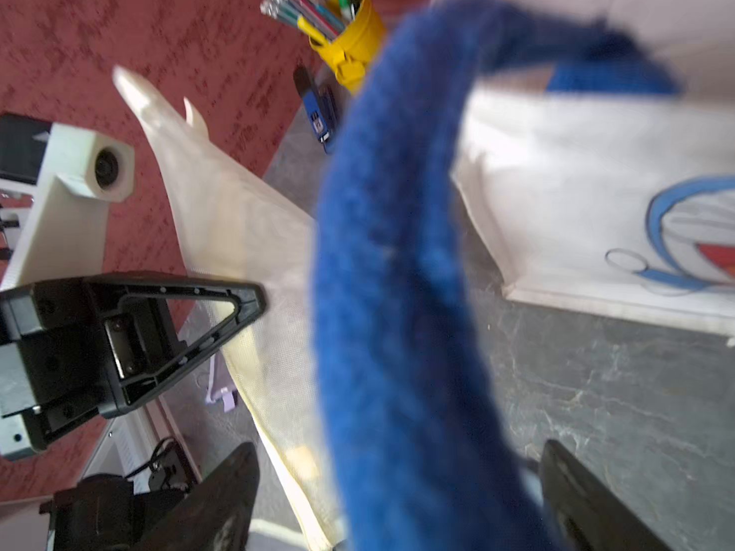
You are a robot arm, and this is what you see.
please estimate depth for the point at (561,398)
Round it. Depth: 26 cm.
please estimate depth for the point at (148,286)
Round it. Depth: 18 cm.
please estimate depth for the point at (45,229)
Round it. Depth: 17 cm.
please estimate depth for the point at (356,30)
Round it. Depth: 41 cm.
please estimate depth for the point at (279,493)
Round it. Depth: 38 cm.
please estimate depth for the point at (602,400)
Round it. Depth: 25 cm.
